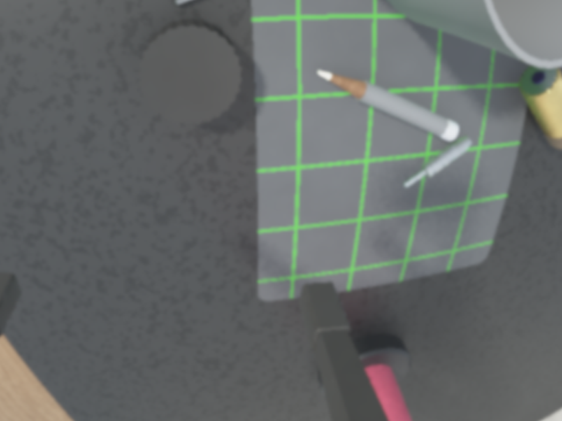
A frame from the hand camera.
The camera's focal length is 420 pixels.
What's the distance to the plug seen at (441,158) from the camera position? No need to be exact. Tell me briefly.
It's roughly 27 cm from the lens.
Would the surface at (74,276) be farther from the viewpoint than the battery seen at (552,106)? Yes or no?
yes
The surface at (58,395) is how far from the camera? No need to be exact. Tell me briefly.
About 37 cm from the camera.
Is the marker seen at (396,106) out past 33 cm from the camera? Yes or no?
no
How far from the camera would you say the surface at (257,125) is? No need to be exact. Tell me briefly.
The surface at (257,125) sits about 24 cm away.
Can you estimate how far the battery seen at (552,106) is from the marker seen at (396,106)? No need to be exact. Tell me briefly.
~12 cm
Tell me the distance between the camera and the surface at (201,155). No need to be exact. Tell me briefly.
25 cm.
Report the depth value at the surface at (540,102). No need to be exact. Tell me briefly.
Depth: 25 cm.
